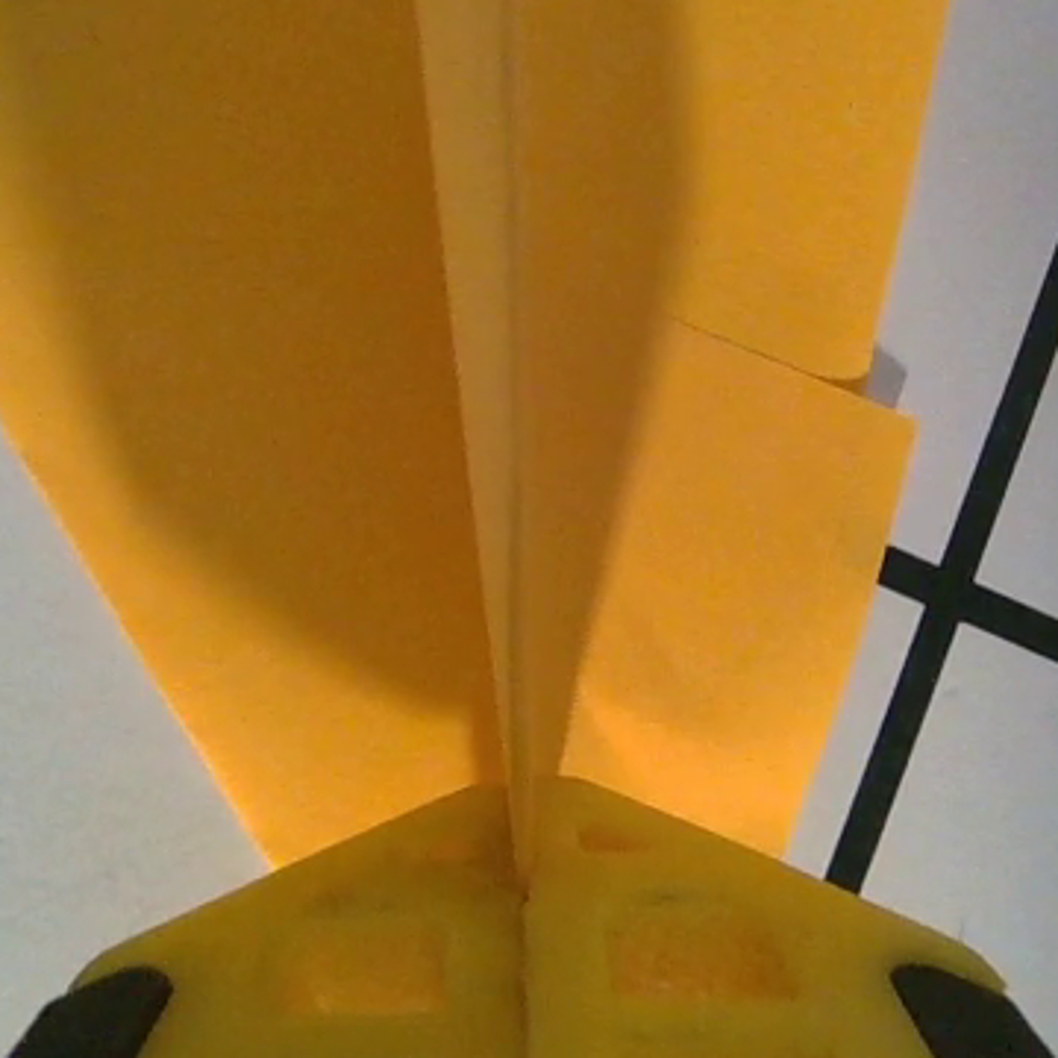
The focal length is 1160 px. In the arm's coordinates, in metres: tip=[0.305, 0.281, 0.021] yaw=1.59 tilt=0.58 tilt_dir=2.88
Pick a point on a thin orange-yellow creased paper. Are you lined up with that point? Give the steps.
Thin orange-yellow creased paper: at (374, 113)
Spot straight below the gripper: (504, 824)
Gap right in the picture ~ -0.011 m
Gap up in the picture ~ 0.062 m
Picture right, in the arm's axes = (cos(yaw), sin(yaw)) = (cos(1.59), sin(1.59)) = (-0.019, 1.000)
Picture up, in the arm's axes = (-sin(yaw), cos(yaw)) = (-1.000, -0.019)
Move = gap right * picture right + gap up * picture up = -0.011 * (-0.019, 1.000) + 0.062 * (-1.000, -0.019) = (-0.062, -0.012) m
Target = tip + move = (0.305, 0.281) + (-0.062, -0.012) = (0.243, 0.269) m
Distance to move = sqrt((-0.062)**2 + (-0.012)**2) = 0.063 m
Lined up (within 0.02 m)? 0.063 >= 0.02, so no
